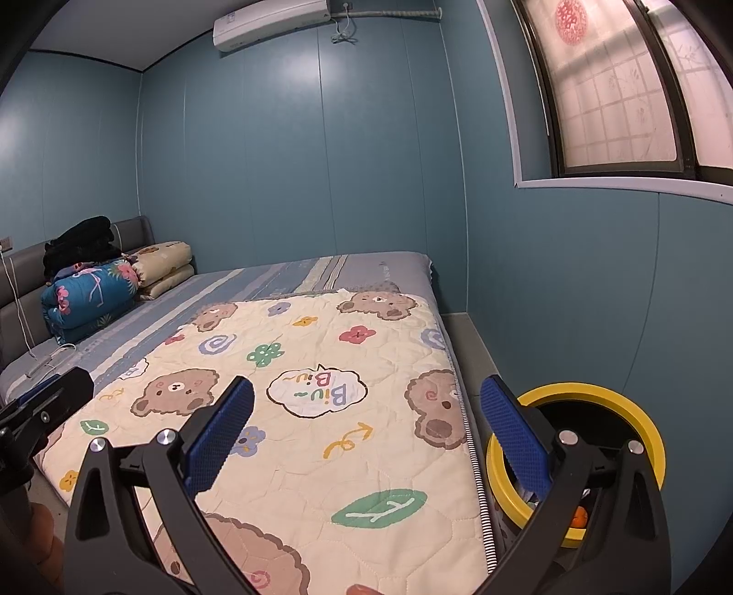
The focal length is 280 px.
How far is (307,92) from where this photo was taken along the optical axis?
151.0cm

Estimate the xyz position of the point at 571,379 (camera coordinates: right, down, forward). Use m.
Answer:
(0.546, 0.221, 0.589)

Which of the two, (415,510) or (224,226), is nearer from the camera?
(415,510)

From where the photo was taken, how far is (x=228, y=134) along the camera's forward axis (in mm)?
1640

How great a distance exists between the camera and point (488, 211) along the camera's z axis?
1275mm

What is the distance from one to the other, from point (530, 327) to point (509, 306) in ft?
0.74

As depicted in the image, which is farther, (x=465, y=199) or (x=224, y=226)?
(x=224, y=226)

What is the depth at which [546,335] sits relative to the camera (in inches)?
29.94

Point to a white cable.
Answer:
(68, 345)

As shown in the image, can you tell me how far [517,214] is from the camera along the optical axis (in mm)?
920

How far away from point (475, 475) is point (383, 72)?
2.05 metres

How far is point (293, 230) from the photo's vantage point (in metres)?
1.85

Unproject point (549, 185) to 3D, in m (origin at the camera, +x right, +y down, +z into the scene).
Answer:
(0.524, -0.322, 0.645)

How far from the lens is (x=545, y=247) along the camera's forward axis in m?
0.73

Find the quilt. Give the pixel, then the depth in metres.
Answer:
(320, 412), 0.440 metres

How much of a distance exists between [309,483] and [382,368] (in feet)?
0.90

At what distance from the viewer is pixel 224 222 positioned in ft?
6.14

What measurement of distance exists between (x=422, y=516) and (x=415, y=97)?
6.471 feet

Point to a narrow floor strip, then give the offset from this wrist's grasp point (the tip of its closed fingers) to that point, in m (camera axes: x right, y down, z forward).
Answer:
(467, 334), offset (0.604, 0.191, 1.516)

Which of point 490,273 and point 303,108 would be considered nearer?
point 490,273

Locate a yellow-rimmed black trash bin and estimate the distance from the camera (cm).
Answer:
(595, 398), 31.3 cm
